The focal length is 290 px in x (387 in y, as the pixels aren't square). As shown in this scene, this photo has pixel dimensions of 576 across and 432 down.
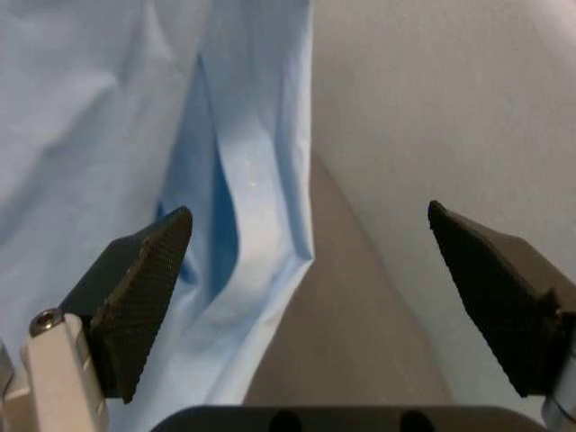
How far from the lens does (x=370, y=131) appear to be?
1.710 ft

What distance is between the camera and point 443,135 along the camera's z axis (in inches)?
18.01

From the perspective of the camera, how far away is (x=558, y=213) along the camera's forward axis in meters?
0.395

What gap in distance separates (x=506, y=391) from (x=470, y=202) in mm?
233

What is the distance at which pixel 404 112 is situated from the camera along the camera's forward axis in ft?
1.588

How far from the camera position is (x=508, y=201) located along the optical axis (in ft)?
1.388

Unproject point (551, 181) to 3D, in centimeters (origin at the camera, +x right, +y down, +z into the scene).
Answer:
(36.4, -3.8, 39.4)

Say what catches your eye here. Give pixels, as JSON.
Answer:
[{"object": "shirt", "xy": [117, 117]}]

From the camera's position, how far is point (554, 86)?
0.381m

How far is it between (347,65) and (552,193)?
0.338 meters

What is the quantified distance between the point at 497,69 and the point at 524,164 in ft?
0.352

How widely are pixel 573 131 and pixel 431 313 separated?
275 millimetres

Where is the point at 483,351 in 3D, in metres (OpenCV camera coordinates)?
(0.322, 0.162, 0.468)

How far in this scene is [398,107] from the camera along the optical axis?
48.8cm

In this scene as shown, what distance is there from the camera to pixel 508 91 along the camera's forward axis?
1.329ft
